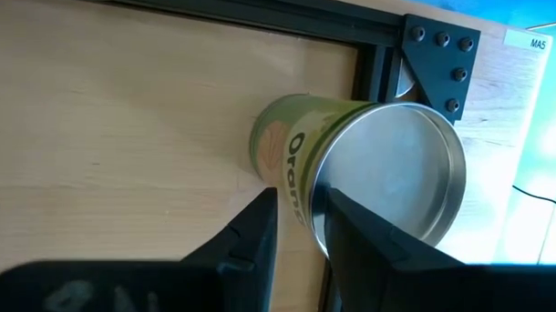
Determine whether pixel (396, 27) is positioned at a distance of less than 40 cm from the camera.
yep

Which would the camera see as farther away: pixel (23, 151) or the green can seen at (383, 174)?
pixel (23, 151)

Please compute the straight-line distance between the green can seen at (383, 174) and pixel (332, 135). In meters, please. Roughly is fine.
0.03 m

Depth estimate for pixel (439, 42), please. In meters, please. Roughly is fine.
0.19 m

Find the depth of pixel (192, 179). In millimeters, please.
180 mm

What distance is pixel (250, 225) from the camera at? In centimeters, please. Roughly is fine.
7 cm

